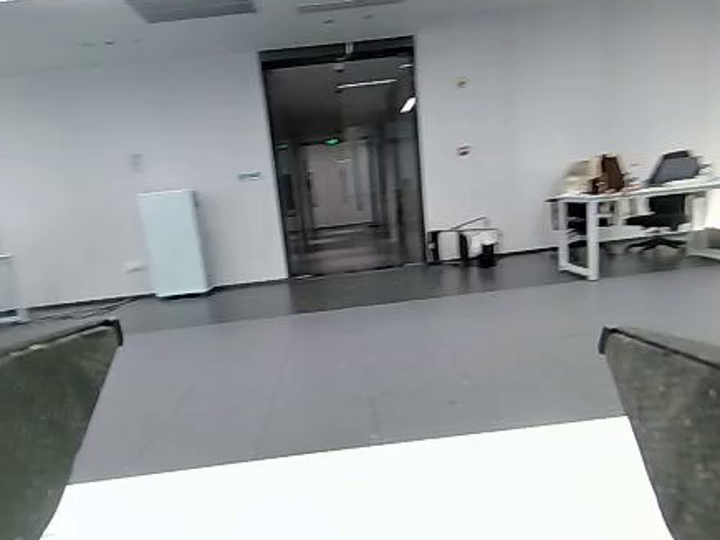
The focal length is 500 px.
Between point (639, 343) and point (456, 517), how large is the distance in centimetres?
31.1

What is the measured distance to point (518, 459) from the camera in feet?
1.34

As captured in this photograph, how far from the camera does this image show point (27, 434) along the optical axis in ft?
0.23

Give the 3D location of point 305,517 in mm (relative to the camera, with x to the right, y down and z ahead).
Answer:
(-41, 185, 365)

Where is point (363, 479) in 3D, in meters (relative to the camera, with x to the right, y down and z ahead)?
(0.003, 0.175, 0.408)

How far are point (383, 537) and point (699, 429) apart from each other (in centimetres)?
31.4

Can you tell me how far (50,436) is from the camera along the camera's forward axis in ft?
0.24

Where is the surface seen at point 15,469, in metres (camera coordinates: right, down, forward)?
(-0.047, 0.027, 0.067)

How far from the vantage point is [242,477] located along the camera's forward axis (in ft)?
1.42

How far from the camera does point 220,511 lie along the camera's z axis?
385 millimetres

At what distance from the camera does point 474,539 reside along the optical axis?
32.1 cm

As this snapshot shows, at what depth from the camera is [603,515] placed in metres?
0.33

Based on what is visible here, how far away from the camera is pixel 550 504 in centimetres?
34.8

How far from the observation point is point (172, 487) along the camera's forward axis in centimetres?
43.1
